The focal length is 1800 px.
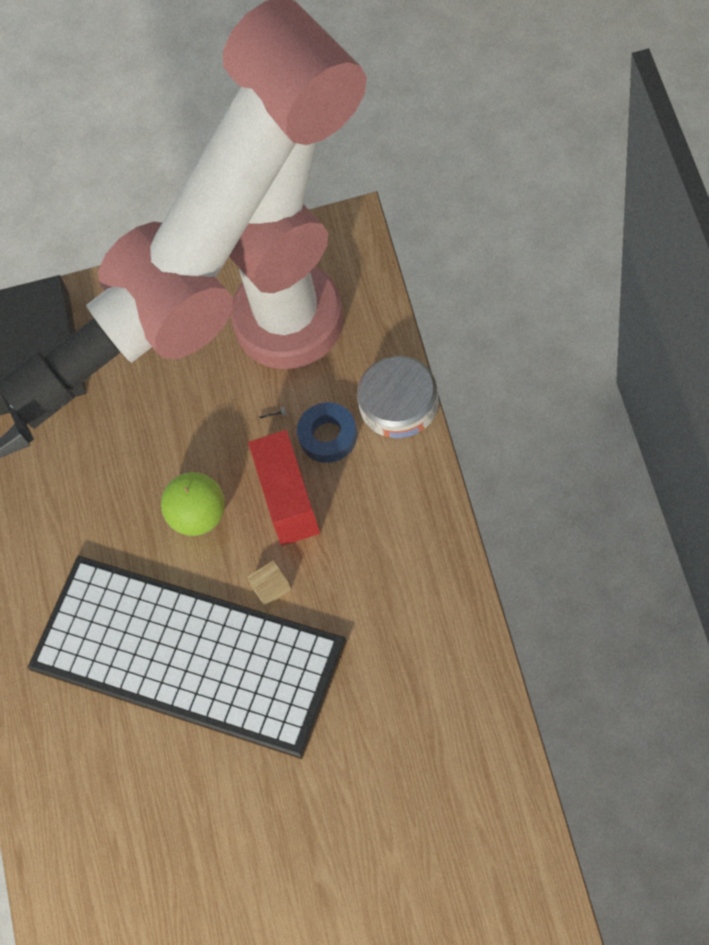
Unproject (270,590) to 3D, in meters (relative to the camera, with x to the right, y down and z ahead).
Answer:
(-0.085, 0.120, 1.830)

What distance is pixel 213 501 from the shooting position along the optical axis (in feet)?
6.068

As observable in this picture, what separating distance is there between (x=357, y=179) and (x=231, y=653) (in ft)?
4.010

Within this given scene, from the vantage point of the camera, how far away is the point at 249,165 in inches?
65.63

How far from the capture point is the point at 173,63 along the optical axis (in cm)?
298.3

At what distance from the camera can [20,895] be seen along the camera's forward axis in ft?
5.733

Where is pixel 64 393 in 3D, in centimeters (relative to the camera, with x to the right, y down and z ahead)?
(-28.1, -7.6, 174.4)

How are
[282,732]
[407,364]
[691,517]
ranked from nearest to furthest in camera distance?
[282,732] → [407,364] → [691,517]

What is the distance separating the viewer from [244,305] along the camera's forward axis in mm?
1963

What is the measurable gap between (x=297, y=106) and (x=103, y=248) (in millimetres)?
1276

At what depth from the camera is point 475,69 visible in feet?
9.547

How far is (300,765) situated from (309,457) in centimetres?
33.6

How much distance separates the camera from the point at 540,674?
2.466m

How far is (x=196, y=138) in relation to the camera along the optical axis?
114.66 inches

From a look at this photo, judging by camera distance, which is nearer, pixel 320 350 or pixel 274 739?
pixel 274 739

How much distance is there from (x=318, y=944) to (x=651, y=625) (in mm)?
929

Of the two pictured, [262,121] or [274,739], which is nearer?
[262,121]
